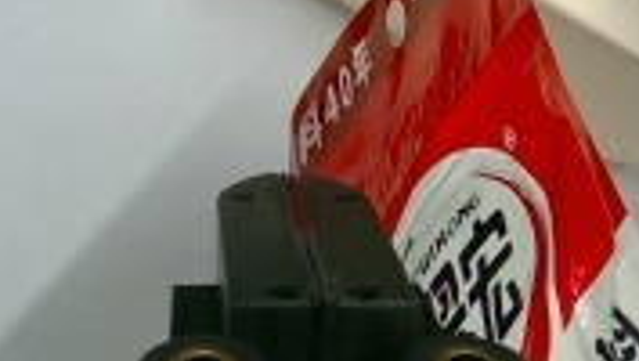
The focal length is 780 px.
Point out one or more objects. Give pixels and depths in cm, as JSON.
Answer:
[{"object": "red packet", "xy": [500, 232], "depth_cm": 14.8}]

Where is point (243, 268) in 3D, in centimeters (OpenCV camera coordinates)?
(-0.9, 1.1, 9.2)

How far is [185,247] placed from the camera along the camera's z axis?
23.5cm

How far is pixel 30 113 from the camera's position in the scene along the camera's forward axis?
0.817 ft

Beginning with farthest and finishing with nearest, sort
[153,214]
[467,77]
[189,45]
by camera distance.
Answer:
[189,45] → [153,214] → [467,77]

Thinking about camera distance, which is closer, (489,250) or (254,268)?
(254,268)

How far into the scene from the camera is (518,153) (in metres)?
0.15

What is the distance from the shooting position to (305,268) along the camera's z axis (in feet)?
0.31

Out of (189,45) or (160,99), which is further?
(189,45)

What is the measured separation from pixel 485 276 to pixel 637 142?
0.17 m

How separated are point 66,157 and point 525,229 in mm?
152

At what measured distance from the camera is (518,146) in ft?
0.48

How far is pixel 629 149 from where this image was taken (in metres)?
0.30

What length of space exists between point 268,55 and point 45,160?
0.10 meters

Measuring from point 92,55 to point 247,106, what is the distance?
0.187 feet

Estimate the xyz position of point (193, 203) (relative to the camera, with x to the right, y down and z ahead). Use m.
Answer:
(-0.040, 0.008, 0.246)

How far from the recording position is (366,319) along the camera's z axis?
84mm

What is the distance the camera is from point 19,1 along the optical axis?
11.02 inches
